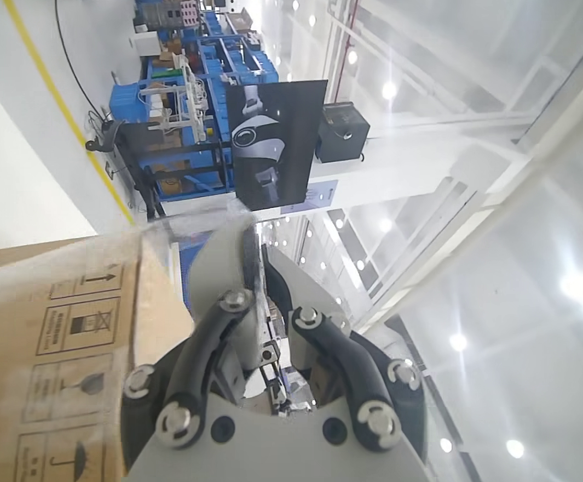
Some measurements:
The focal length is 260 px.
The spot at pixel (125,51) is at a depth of 3.01 meters.
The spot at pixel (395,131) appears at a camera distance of 3.73 meters.
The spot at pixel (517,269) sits 3.54 meters from the camera.
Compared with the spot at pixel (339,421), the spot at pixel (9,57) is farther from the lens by 0.98 meters.
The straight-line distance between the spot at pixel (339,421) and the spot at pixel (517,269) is 4.65 meters.
